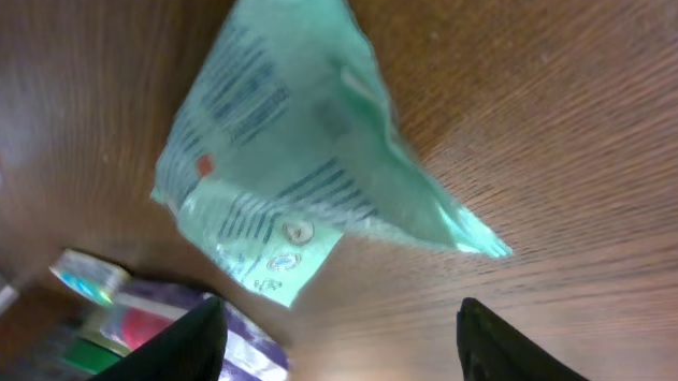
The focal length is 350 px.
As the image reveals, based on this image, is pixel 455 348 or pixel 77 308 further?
pixel 77 308

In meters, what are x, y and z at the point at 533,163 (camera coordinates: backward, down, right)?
(-0.097, -0.008, 0.054)

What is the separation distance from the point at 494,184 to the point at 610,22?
0.051 meters

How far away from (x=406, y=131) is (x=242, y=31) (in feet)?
0.175

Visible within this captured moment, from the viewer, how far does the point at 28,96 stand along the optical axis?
0.161 m

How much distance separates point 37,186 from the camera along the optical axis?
0.248 meters

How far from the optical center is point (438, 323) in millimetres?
193

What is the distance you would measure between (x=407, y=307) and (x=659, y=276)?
0.109 m

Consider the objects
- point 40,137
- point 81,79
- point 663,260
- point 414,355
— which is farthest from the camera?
point 414,355

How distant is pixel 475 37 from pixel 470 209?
60 mm

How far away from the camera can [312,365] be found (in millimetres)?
372

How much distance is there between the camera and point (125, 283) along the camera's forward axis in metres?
0.328

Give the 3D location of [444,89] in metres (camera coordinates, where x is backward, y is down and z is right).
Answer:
(-0.090, -0.026, 0.027)

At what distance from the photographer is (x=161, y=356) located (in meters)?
0.064

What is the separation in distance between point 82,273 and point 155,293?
0.091 metres

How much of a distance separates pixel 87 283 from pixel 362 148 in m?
0.351

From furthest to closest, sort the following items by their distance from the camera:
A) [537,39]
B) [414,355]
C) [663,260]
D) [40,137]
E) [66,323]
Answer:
1. [66,323]
2. [414,355]
3. [40,137]
4. [663,260]
5. [537,39]

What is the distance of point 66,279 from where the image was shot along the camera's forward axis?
0.349 metres

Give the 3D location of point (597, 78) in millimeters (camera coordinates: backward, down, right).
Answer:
(-76, -25, 57)

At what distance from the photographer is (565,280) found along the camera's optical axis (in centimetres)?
13.0

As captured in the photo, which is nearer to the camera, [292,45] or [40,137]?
[292,45]

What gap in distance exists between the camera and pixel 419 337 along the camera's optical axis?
0.216 metres

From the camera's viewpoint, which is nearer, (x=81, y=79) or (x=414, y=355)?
(x=81, y=79)
